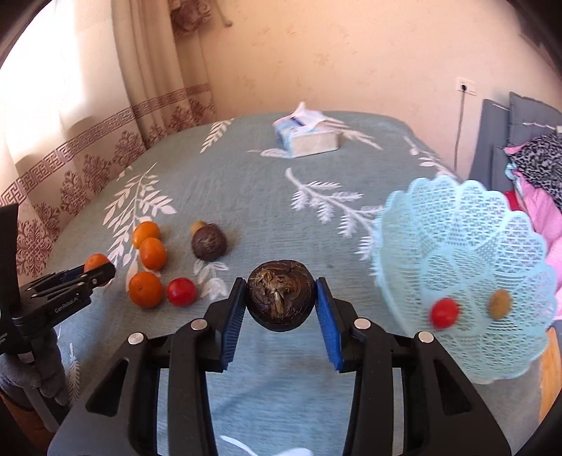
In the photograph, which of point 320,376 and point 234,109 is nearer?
point 320,376

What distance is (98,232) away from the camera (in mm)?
301

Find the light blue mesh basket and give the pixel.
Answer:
[467, 232]

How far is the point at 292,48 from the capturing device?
80.4 centimetres

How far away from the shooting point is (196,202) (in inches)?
12.61

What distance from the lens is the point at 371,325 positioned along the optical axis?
7.3 centimetres

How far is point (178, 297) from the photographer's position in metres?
0.180

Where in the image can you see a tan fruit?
(499, 303)

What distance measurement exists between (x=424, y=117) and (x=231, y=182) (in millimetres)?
1234

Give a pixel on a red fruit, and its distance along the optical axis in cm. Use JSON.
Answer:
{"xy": [444, 312], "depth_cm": 12.6}

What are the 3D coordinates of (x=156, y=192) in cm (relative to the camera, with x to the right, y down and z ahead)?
(-23.6, -7.4, 36.6)

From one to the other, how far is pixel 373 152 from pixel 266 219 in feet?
0.842

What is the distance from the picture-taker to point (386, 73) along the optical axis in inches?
31.97

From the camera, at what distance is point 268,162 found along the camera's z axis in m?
0.374

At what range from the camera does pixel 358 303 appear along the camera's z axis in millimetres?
171

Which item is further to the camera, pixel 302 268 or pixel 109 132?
pixel 109 132

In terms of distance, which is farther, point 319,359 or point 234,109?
point 234,109

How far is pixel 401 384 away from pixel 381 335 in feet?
0.322

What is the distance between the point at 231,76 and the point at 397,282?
4.012 ft

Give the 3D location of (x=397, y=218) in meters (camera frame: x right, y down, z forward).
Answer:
(0.112, -0.011, 0.183)
